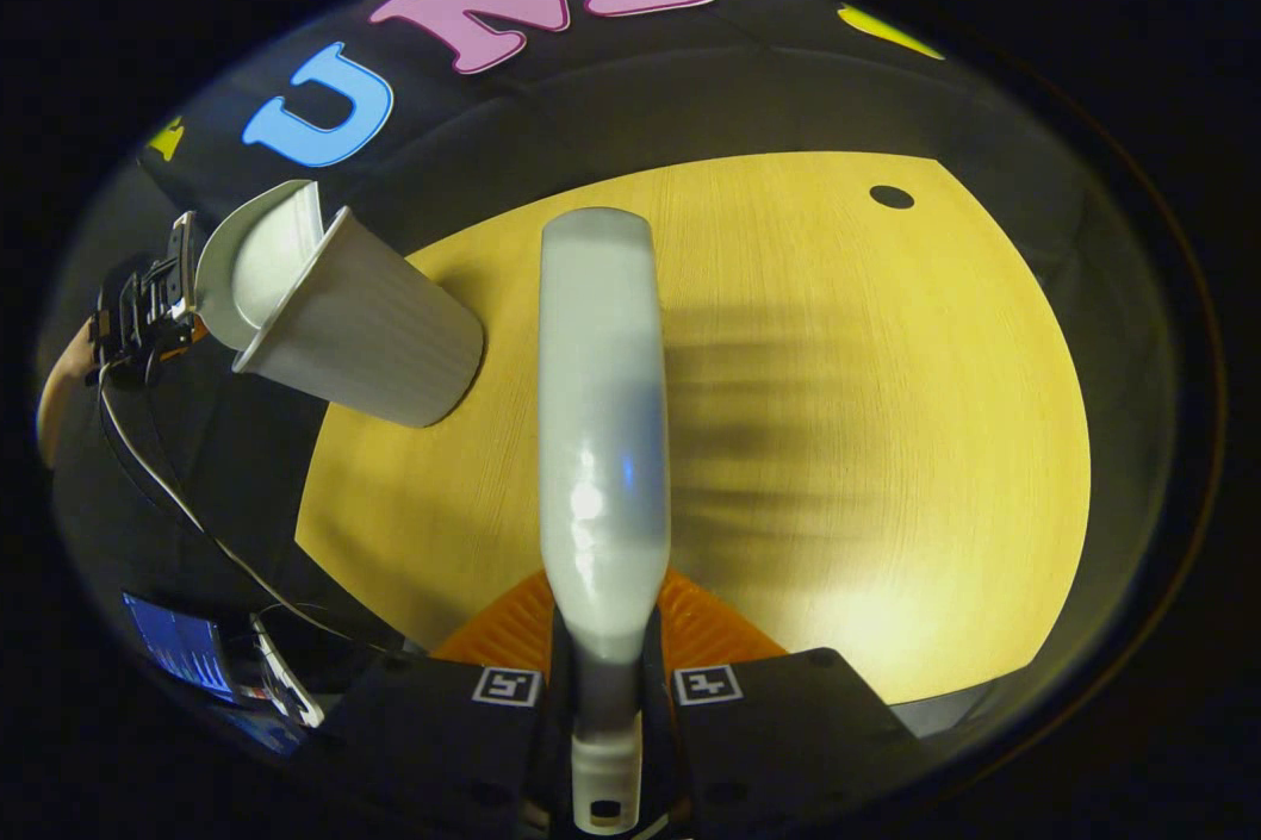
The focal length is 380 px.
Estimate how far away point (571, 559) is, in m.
0.096
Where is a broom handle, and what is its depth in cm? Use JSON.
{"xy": [600, 436], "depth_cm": 9.7}
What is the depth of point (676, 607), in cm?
10.4
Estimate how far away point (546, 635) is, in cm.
9.2
